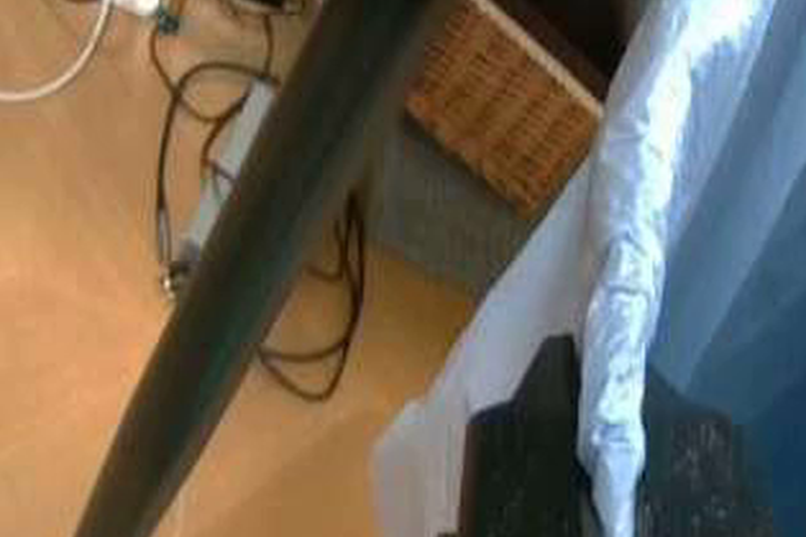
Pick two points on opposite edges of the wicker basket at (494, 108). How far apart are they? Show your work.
True size ≈ 17.9 cm
Opposite edges: (453, 155), (547, 51)
Size in pixels = sqrt((547 - 453)^2 + (155 - 51)^2) = 140 px
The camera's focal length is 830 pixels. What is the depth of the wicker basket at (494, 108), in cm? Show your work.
Distance = focal length * true size / size in pixels = 830 * 17.9 / 140 = 106.1 cm
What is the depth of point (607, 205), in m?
0.109
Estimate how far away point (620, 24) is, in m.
1.186
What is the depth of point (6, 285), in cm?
85.3
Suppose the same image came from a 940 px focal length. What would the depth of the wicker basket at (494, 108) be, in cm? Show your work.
Distance = focal length * true size / size in pixels = 940 * 17.9 / 140 = 120.2 cm
